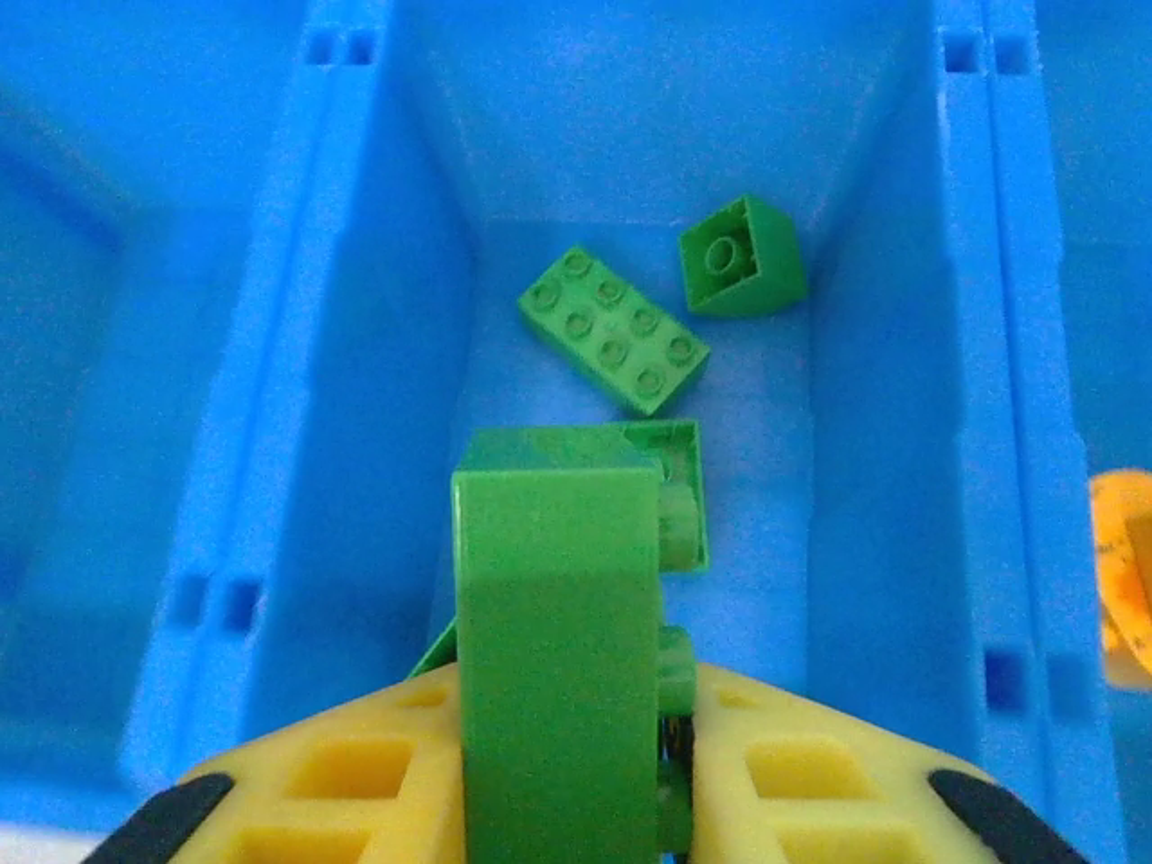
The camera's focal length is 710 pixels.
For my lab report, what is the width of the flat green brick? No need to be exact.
33 millimetres

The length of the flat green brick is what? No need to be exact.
64 millimetres

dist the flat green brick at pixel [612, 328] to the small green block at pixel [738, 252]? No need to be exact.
51 millimetres

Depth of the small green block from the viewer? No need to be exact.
244 millimetres

